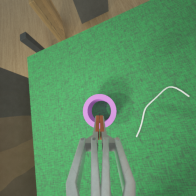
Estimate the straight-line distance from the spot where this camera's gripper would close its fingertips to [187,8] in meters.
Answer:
0.51

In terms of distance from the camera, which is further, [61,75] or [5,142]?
[5,142]

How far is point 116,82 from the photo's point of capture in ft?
0.96

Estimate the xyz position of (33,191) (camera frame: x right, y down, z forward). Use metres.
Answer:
(-0.360, 0.520, 0.432)

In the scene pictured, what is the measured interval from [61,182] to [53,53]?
0.54 metres

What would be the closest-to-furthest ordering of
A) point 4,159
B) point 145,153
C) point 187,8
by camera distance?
point 145,153, point 187,8, point 4,159

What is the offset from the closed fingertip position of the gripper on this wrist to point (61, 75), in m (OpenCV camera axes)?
(-0.172, -0.146, 0.196)

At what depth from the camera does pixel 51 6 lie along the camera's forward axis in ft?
4.28

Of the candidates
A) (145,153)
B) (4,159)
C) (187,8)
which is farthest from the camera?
(4,159)

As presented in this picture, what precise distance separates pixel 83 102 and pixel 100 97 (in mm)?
93

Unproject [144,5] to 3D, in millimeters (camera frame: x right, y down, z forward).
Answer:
(194, -384, 320)

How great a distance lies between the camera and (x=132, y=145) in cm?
25.1

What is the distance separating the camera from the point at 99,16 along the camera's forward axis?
145.8 centimetres

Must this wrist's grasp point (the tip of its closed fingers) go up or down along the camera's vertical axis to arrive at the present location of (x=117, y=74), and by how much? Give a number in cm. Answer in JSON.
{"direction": "up", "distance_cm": 13.4}

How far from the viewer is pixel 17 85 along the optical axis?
0.51 metres

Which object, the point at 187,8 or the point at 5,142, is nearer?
the point at 187,8

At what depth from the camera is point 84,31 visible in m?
0.36

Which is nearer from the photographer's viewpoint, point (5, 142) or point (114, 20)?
point (114, 20)

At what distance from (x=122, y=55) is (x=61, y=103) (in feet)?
1.05

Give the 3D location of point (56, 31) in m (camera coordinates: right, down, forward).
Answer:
(-0.662, -1.061, 1.226)

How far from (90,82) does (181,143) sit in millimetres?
351

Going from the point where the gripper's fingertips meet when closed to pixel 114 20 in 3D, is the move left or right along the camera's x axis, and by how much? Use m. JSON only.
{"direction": "right", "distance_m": 0.071}

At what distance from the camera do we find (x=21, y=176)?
0.40 meters

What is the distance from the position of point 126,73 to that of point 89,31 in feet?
0.88

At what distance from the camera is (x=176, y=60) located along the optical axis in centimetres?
26.3

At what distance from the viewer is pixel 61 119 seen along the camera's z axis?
12.55 inches

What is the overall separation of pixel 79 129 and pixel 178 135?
0.32m
